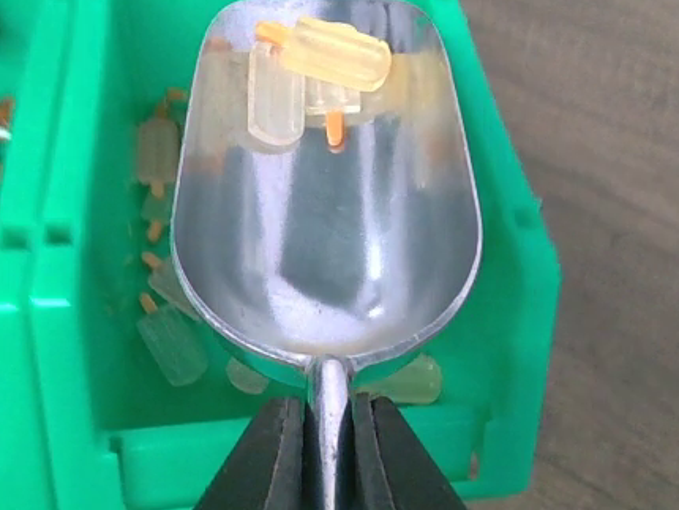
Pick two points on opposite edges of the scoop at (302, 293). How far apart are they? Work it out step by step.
Real span ≈ 4.8 cm
Edges: (187, 293), (468, 293)
Apparent span = 468 - 187 = 281 px
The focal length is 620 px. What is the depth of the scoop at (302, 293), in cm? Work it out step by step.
Distance = focal length × real span / apparent span = 620 × 4.8 / 281 = 10.6 cm
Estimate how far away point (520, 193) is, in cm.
16.1
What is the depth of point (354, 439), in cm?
8.0
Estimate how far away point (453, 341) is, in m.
0.19
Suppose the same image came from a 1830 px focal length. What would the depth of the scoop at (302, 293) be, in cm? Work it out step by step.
Distance = focal length × real span / apparent span = 1830 × 4.8 / 281 = 31.3 cm
